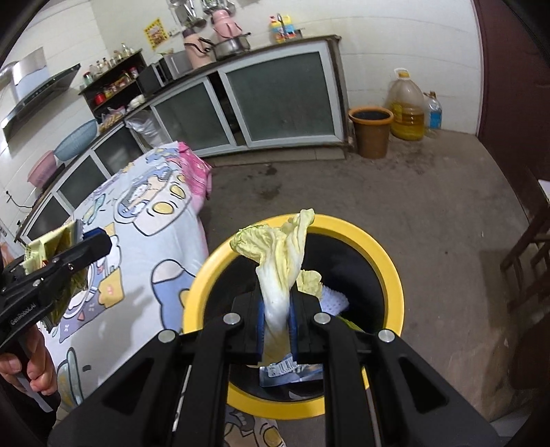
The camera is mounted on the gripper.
What's the distance to the spot at pixel (154, 228) from the camera position? Tell me briefly.
Somewhere near 0.338 m.
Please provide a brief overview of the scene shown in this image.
The image shows a kitchen with glass-fronted cabinets along the wall, a table covered with a cartoon-patterned cloth, and a bare grey floor. In the foreground, black gripper jaws hold a pale, wilted leaf above a round bin with a yellow rim. Bottles and a smaller brown bucket stand near the back wall.
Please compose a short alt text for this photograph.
A black gripper holds a wilted pale leaf over a yellow-rimmed waste bin in a kitchen.
what depth is the bin @ (383, 257) at
Tell me briefly.
Somewhere near 0.228 m.
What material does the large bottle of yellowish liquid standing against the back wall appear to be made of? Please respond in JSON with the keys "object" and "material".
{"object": "large bottle of yellowish liquid", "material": "clear plastic"}
